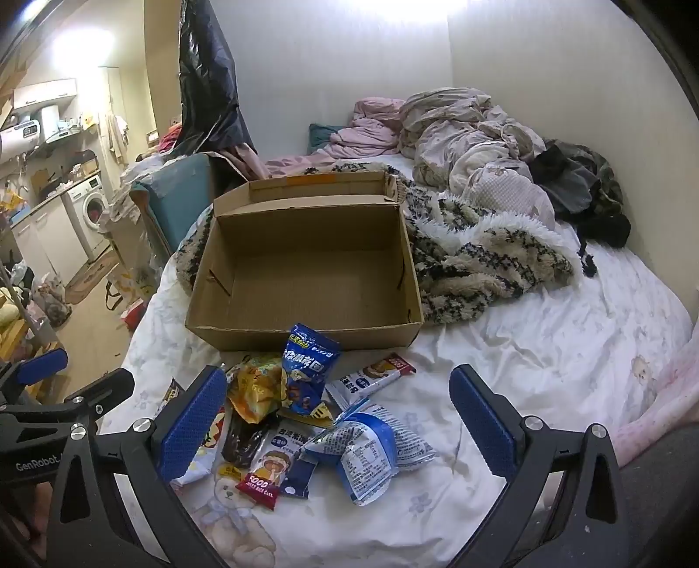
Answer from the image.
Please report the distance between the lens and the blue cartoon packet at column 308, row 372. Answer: Roughly 22.8 centimeters from the viewpoint.
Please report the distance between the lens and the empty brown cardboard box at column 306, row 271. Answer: 43.9 centimeters.
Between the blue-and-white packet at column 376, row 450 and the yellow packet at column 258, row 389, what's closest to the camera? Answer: The blue-and-white packet is in front.
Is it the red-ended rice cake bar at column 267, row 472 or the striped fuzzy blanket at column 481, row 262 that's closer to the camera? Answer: The red-ended rice cake bar is nearer.
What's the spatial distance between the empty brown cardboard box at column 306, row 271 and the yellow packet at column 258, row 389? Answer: It comes to 22.6 centimeters.
